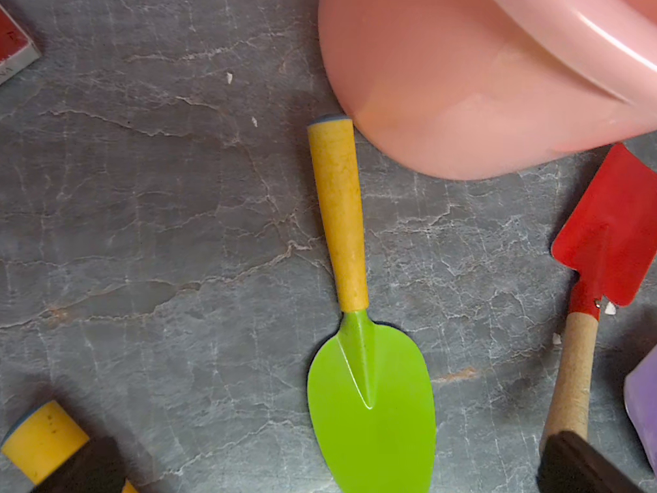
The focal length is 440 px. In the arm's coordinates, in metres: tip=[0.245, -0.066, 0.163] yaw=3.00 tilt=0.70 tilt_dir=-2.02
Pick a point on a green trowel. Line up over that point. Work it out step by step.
Green trowel: pixel (371, 416)
Going straight down, the gripper lands at: (264, 362)
Gap right in the image ≈ 0.061 m
Gap up in the image ≈ -0.029 m
Image right, in the arm's axes = (cos(yaw), sin(yaw)) = (cos(3.00), sin(3.00)) = (-0.990, 0.141)
Image up, in the arm's axes = (-sin(yaw), cos(yaw)) = (-0.141, -0.990)
Move = gap right × image right + gap up × image up = 0.061 × (-0.990, 0.141) + (-0.029) × (-0.141, -0.990) = (-0.056, 0.037) m
Target = tip + move = (0.245, -0.066) + (-0.056, 0.037) = (0.189, -0.029) m
Length of the move = √((-0.056)² + 0.037²) = 0.067 m
Lined up to begin with (within 0.02 m)? 0.067 ≥ 0.02, so no
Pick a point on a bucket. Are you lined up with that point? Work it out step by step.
Bucket: pixel (455, 90)
Going straight down, the gripper lands at: (264, 362)
Gap right in the image ≈ 0.057 m
Gap up in the image ≈ 0.102 m
Image right, in the arm's axes = (cos(yaw), sin(yaw)) = (cos(3.00), sin(3.00)) = (-0.990, 0.141)
Image up, in the arm's axes = (-sin(yaw), cos(yaw)) = (-0.141, -0.990)
Move = gap right × image right + gap up × image up = 0.057 × (-0.990, 0.141) + 0.102 × (-0.141, -0.990) = (-0.071, -0.093) m
Target = tip + move = (0.245, -0.066) + (-0.071, -0.093) = (0.174, -0.159) m
Length of the move = √((-0.071)² + (-0.093)²) = 0.117 m
Lined up (within 0.02 m)? 0.117 ≥ 0.02, so no
